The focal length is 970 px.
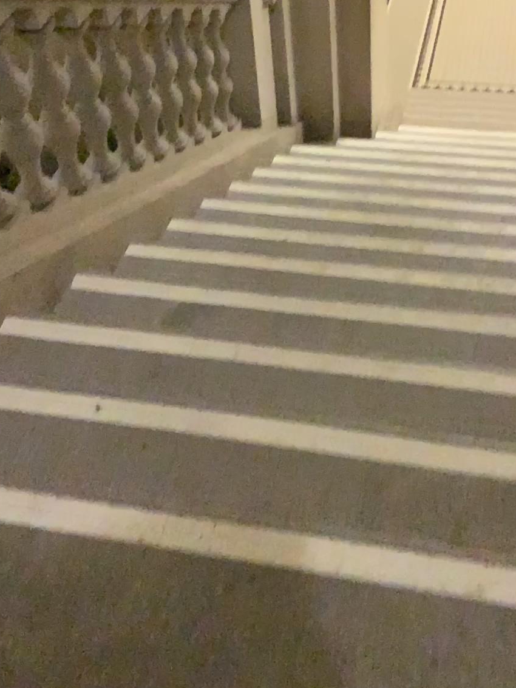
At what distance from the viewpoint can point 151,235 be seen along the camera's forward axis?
296 centimetres

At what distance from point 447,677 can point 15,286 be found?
55.2 inches

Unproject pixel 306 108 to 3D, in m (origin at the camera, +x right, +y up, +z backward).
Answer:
(0.24, 1.19, -4.80)

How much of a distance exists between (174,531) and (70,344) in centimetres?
83

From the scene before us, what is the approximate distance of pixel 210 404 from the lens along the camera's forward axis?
6.40 ft

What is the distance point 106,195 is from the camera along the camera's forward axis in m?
2.90

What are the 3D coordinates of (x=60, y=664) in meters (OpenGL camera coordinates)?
(-0.25, -0.40, -1.29)

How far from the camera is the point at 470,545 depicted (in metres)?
1.33

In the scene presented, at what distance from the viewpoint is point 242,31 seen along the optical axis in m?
4.03

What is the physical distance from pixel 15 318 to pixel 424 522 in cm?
117

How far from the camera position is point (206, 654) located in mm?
1276

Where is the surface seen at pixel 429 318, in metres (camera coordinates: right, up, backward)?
(0.42, 0.06, -2.36)

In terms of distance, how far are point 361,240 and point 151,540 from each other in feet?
5.91

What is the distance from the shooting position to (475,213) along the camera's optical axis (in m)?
3.39

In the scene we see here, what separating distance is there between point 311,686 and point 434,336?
1152 mm

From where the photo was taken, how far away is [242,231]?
10.2 ft

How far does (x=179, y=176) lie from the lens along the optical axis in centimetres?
330

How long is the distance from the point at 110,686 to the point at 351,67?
13.4 ft
